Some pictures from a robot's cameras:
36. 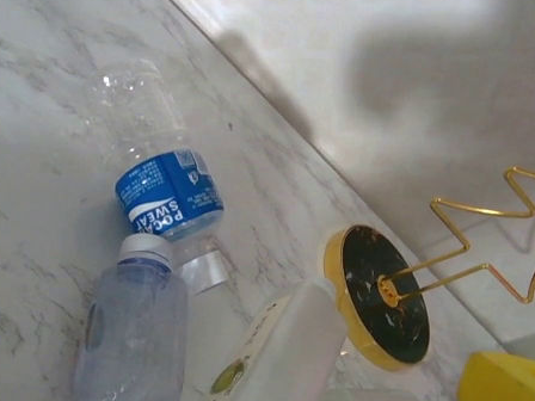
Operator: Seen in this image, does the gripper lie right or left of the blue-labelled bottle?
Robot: right
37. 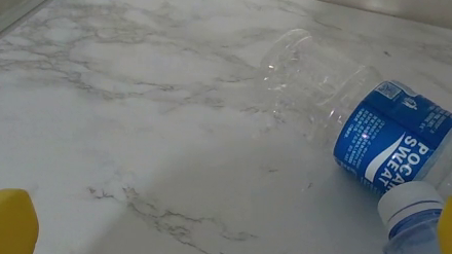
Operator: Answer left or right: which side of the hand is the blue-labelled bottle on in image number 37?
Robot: right
